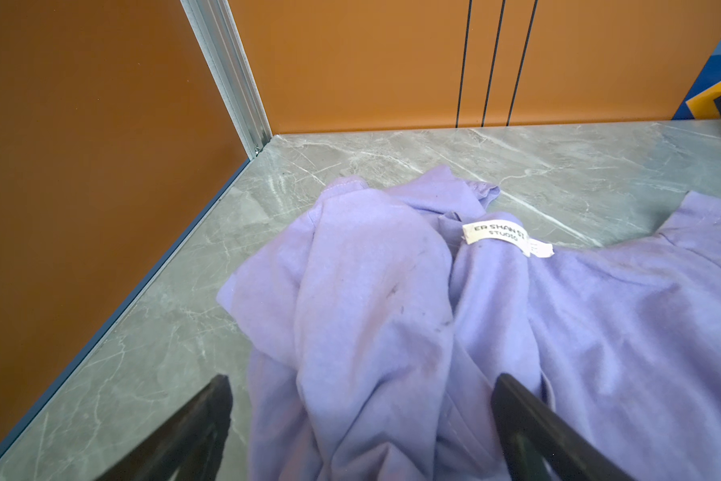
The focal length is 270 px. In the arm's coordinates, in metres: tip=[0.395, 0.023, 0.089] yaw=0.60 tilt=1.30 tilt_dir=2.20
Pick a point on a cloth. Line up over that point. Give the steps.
Cloth: at (385, 316)
Spot straight below the gripper: (368, 412)
Error right in the image ≈ 0.010 m
Error up in the image ≈ 0.027 m
Image right, in the arm's axes = (cos(yaw), sin(yaw)) = (cos(0.60), sin(0.60)) = (0.825, 0.565)
Image up, in the arm's axes = (-sin(yaw), cos(yaw)) = (-0.565, 0.825)
Move = error right × image right + error up × image up = 0.010 × (0.825, 0.565) + 0.027 × (-0.565, 0.825) = (-0.007, 0.028) m
Goal = tip + move = (0.395, 0.023) + (-0.007, 0.028) = (0.388, 0.051) m
Length of the move = √((-0.007)² + 0.028²) = 0.029 m
Lined up before the move (within 0.02 m)? 0.029 ≥ 0.02, so no
